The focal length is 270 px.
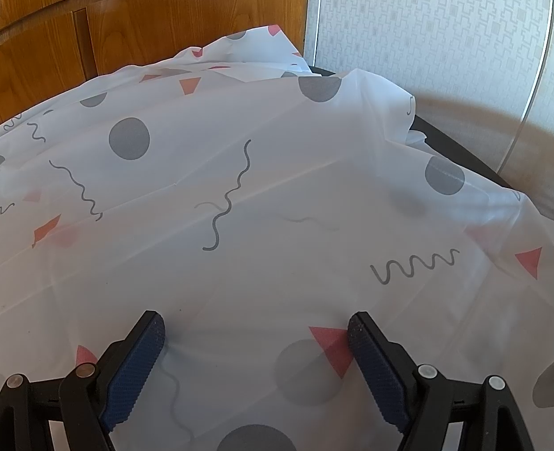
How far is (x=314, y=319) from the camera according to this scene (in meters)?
0.114

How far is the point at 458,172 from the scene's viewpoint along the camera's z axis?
153mm

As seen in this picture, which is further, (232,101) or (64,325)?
(232,101)

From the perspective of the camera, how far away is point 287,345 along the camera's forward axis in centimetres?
10.5

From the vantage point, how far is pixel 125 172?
165 millimetres

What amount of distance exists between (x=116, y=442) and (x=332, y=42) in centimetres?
55.8

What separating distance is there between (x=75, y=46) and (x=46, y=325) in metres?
0.356

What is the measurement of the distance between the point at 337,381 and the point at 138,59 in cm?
42.8

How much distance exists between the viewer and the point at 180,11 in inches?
11.30

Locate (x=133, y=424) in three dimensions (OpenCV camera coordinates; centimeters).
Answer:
(-5.4, 7.6, 7.4)

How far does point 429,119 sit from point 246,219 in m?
0.337

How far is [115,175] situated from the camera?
0.539 feet

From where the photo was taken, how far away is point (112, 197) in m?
0.157

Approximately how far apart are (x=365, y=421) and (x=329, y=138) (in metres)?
0.164

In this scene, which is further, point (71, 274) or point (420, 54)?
point (420, 54)

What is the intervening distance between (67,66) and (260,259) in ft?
1.230

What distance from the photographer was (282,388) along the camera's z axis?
0.303 feet

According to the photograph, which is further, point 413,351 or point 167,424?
point 413,351

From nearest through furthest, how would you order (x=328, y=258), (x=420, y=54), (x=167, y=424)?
(x=167, y=424) → (x=328, y=258) → (x=420, y=54)

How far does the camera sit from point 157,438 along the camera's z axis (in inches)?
2.83

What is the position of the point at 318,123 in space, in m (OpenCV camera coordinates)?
(0.028, -0.068, 0.173)

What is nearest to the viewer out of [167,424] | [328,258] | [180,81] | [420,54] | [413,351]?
[167,424]

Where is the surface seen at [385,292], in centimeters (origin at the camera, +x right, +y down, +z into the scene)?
(5.4, 3.2, 12.5)
